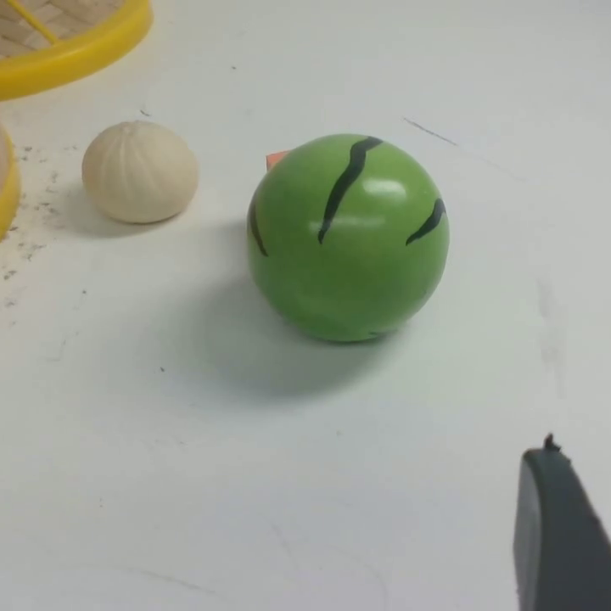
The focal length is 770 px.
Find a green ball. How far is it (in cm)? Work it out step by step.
Pixel: (346, 219)
Opposite edges: (275, 309), (419, 165)
Size in the image = sqrt((419 - 275)**2 + (309 - 165)**2) = 204 px
Real size ~ 7.3 cm
Distance from the camera = focal length * real size / size in the image = 770 * 7.3 / 204 = 27.6 cm
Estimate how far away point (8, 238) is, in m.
0.364
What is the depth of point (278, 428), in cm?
27.4
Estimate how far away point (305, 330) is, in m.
0.290
